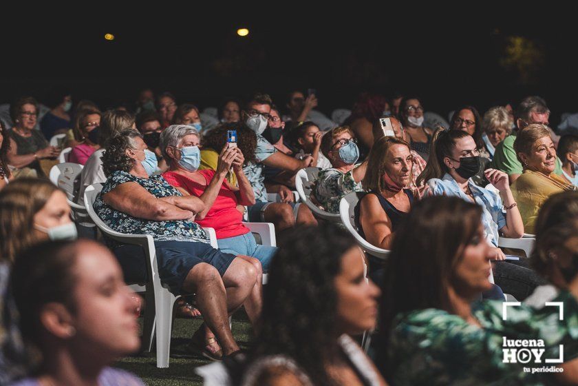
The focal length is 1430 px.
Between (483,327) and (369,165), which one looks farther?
(369,165)

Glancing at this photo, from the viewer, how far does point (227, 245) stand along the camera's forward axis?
8.61m

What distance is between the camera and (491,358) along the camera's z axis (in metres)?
3.60

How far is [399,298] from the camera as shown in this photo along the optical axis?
3918 millimetres

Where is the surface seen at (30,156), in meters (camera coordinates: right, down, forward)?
(-2.23, -0.31, 12.38)

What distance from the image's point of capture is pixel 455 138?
8.58 m

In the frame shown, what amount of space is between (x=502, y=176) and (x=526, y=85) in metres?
16.0

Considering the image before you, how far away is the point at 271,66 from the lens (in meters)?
28.1

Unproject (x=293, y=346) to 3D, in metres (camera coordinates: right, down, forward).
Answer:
(0.01, 0.36, 3.40)

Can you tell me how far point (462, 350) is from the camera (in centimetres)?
361

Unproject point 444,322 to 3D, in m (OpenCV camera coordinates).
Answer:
(0.40, 0.33, 3.69)

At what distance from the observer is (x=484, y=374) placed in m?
3.62

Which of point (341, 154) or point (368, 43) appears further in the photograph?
point (368, 43)

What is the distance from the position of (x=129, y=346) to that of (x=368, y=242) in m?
4.49

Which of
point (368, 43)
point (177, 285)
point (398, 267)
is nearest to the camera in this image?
point (398, 267)

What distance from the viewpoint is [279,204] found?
1080 centimetres

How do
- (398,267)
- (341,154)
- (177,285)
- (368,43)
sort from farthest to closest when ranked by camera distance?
(368,43) > (341,154) > (177,285) > (398,267)

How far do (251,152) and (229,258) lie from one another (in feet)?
8.31

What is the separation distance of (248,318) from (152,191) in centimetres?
155

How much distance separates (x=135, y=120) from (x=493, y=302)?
27.1 ft

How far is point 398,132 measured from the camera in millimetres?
11122

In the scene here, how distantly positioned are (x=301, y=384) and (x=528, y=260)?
16.0 feet
